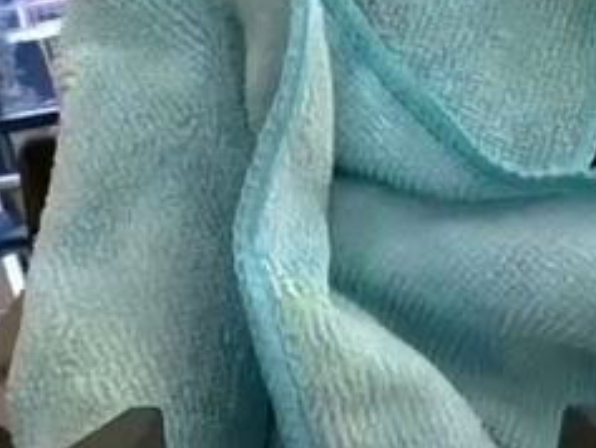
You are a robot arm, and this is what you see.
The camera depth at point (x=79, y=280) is 13.6 centimetres.
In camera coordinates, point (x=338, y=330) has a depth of 12.3 centimetres.
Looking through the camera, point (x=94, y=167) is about 14.1 centimetres away.
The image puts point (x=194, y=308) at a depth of 13.3 centimetres.
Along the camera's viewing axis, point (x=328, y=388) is 12.0 centimetres out.
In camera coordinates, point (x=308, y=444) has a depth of 12.0 centimetres.
